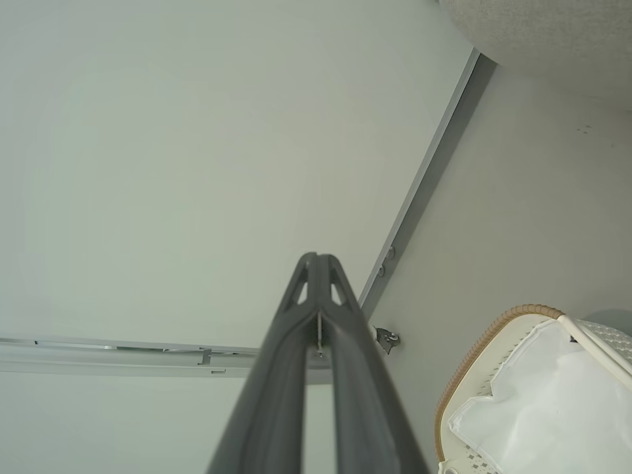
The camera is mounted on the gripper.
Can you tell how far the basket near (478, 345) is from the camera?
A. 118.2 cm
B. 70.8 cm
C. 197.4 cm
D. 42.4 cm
D. 42.4 cm

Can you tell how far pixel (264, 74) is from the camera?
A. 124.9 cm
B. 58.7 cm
B. 58.7 cm

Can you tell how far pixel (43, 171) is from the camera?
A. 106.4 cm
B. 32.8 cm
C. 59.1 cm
C. 59.1 cm

